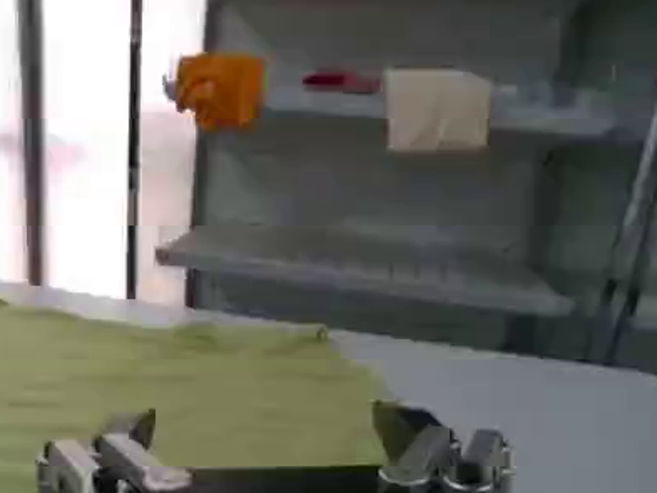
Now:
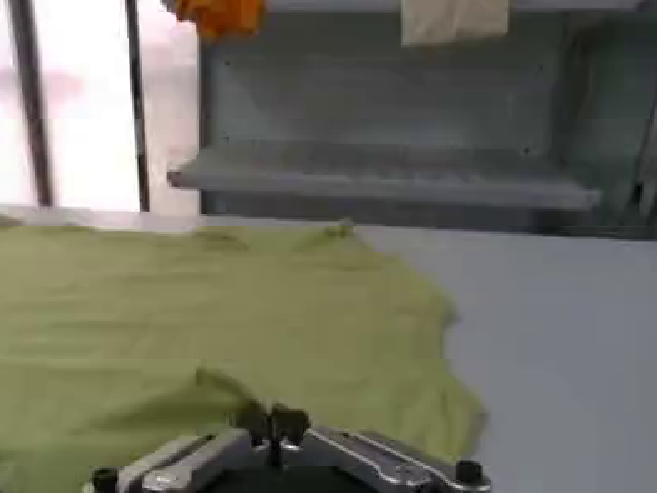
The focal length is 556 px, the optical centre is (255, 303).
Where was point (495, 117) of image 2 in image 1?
[475, 218]
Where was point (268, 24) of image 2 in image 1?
[263, 119]
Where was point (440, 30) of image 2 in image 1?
[424, 140]
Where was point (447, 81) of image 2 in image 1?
[430, 181]
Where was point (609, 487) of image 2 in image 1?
out of view
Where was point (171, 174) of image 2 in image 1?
[159, 252]
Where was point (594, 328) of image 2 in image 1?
[555, 463]
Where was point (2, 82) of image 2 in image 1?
[5, 144]
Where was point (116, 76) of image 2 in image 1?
[115, 148]
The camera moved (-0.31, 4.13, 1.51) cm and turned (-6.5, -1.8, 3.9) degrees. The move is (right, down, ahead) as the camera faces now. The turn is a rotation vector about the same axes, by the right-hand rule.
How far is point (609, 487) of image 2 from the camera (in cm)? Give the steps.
In image 1: out of view, so can't triangulate
Estimated depth: about 26.7 cm
